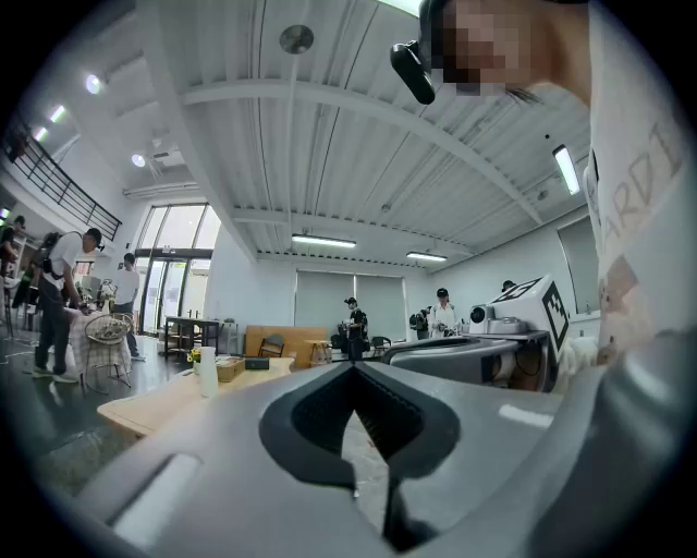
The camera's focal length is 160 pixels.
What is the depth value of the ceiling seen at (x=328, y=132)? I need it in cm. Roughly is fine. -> 132 centimetres
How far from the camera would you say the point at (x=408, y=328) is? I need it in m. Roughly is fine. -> 4.93 metres
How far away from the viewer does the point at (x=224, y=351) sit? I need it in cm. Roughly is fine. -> 297 centimetres
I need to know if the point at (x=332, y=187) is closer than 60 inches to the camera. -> Nope
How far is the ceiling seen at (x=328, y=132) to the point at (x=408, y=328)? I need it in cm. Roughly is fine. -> 516 centimetres
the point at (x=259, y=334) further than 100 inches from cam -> Yep
